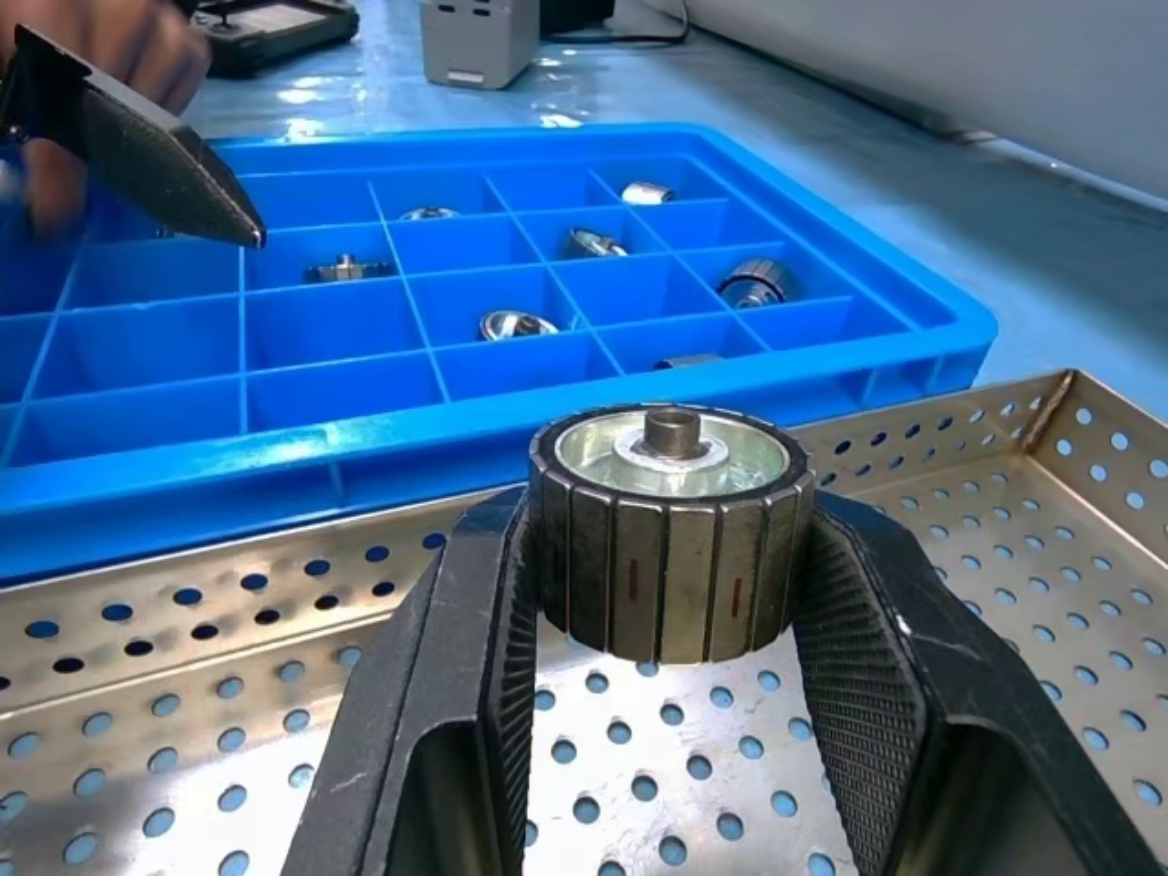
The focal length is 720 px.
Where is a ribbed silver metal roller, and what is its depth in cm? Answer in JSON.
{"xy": [670, 510], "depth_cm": 7.6}
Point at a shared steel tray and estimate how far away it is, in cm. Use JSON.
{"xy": [172, 683], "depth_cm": 16.6}
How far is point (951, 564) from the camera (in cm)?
22.8
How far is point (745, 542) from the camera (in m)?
0.08
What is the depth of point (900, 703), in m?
0.06
